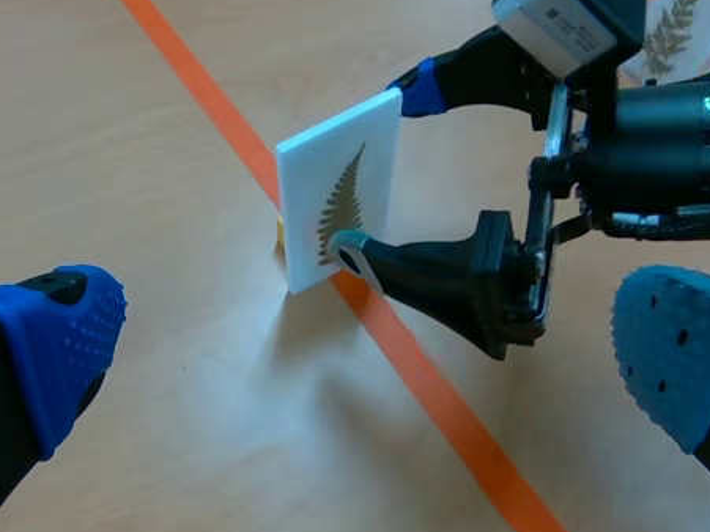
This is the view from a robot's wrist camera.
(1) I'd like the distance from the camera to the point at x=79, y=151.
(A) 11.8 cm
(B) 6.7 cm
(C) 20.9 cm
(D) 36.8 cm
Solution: D
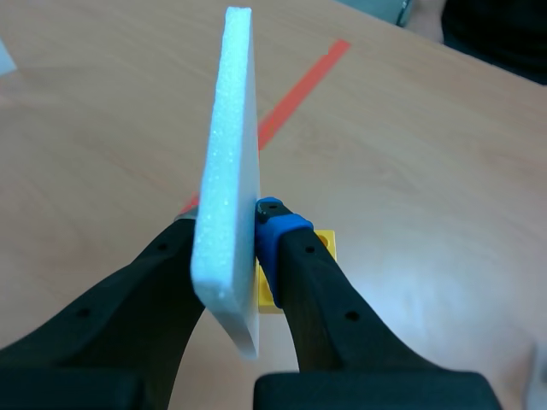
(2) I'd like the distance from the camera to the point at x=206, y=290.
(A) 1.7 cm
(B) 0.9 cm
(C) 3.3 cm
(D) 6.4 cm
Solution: D
